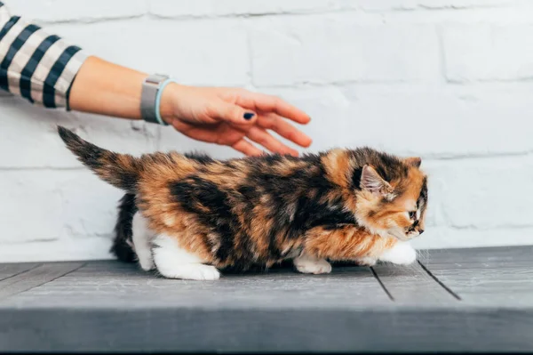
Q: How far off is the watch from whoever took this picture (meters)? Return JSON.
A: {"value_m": 1.022}
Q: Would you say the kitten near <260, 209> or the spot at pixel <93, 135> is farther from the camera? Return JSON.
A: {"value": "spot at pixel <93, 135>"}
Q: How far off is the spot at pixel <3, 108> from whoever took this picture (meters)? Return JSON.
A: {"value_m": 1.097}
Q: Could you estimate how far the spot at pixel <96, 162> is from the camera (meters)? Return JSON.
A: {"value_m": 0.916}
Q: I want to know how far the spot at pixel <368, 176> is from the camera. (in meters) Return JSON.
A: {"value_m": 0.893}
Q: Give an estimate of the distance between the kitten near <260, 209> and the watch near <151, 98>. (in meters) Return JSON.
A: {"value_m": 0.215}
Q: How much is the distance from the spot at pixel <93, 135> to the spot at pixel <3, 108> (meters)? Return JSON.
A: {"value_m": 0.117}
